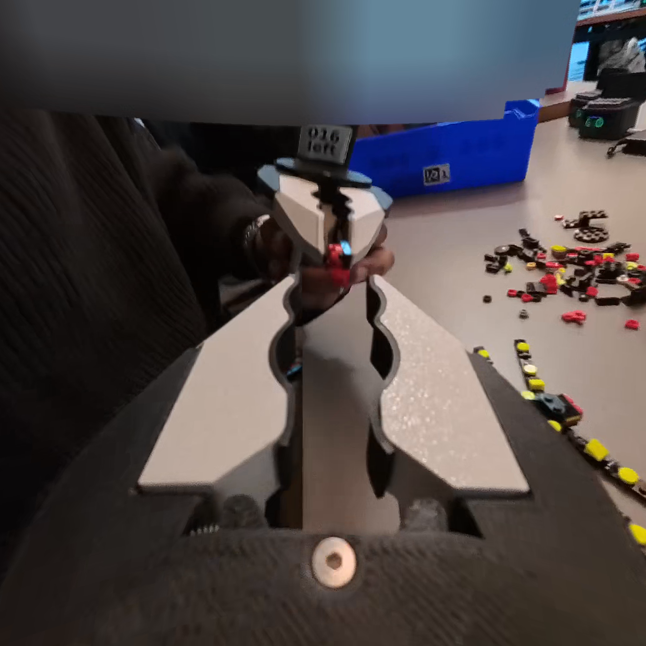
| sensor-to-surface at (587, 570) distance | 2 in. |
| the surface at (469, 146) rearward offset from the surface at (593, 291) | 8 in. |
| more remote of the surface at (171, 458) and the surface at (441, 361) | The surface at (441, 361). |
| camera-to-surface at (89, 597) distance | 2 in. |
